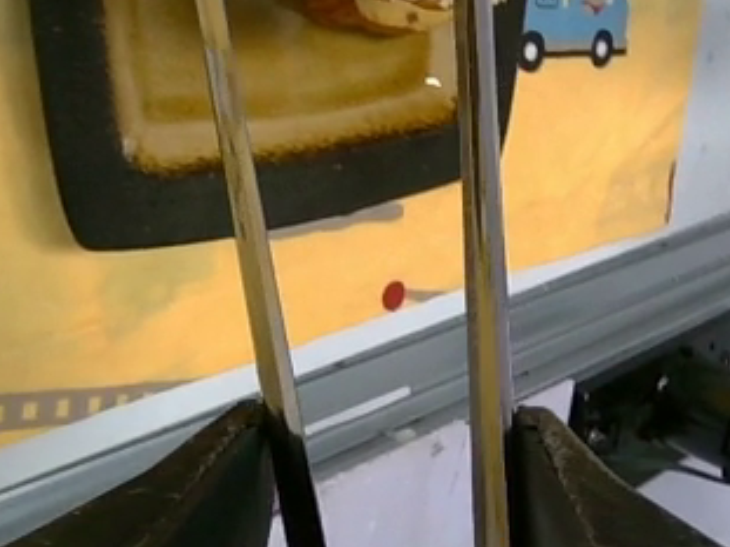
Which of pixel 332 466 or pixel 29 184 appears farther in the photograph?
pixel 332 466

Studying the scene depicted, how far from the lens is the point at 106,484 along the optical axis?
33.5 centimetres

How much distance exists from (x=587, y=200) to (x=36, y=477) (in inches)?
12.04

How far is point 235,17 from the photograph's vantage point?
0.307 meters

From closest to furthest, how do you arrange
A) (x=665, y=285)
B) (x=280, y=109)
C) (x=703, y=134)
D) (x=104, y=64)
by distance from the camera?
(x=104, y=64) → (x=280, y=109) → (x=703, y=134) → (x=665, y=285)

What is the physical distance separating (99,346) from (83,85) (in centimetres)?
9.3

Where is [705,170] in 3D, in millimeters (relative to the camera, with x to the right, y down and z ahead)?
(212, -64, 563)

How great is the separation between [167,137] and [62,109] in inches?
1.67

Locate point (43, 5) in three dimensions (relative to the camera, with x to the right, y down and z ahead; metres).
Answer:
(-0.083, -0.069, 0.249)

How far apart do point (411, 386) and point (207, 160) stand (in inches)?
6.99

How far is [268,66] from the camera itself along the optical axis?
0.321 meters

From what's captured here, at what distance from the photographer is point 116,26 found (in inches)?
10.72

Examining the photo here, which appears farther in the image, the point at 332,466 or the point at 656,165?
the point at 656,165

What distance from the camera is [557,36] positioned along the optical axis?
429 mm

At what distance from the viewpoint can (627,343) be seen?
0.556 meters

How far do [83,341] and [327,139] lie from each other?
109mm

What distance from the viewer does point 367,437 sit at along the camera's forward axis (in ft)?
1.401

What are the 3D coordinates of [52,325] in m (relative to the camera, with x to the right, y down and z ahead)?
(-0.100, 0.017, 0.302)

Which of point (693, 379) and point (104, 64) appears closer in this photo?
point (104, 64)

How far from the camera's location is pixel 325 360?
38.9cm

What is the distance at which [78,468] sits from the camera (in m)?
0.325

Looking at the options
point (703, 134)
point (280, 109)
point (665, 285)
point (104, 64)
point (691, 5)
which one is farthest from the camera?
point (665, 285)

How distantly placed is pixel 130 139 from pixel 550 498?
0.686 feet
